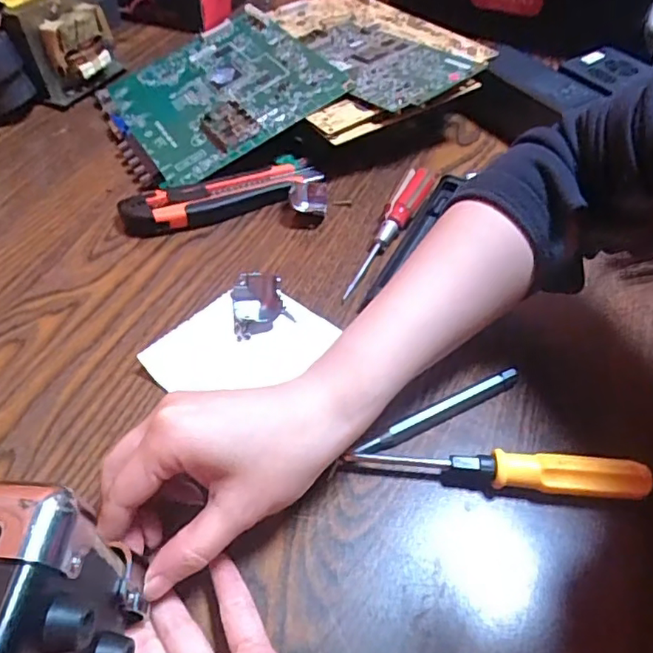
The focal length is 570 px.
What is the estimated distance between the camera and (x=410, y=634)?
25.9 cm

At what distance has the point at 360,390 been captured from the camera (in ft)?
0.870

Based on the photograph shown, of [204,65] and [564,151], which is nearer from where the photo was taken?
[564,151]

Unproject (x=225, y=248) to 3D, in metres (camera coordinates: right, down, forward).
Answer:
(-0.076, -0.059, 0.431)

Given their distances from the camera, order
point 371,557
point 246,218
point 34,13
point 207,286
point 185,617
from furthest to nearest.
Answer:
point 34,13, point 246,218, point 207,286, point 371,557, point 185,617

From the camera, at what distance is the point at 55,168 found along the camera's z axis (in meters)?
0.486

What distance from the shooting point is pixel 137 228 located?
0.426m

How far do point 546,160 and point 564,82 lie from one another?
250mm

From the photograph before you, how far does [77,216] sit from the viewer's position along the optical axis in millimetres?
448

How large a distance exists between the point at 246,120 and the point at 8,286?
225mm

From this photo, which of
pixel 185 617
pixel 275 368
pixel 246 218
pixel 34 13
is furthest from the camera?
pixel 34 13

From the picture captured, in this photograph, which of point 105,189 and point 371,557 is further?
point 105,189

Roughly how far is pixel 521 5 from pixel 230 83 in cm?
32.6

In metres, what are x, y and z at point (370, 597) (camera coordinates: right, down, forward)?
(0.021, 0.129, 0.272)

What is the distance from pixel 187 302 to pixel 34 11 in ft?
1.072

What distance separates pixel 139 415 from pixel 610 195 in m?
0.281

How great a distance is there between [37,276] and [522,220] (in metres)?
0.325

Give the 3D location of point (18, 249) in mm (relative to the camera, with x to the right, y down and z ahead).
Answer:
(-227, -57, 418)

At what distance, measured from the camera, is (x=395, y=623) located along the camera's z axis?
26.2cm

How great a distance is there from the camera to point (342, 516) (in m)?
0.297

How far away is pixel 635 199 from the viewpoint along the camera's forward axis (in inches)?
10.78

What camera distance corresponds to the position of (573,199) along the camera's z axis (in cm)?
29.2

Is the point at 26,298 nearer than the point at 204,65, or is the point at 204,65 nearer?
the point at 26,298
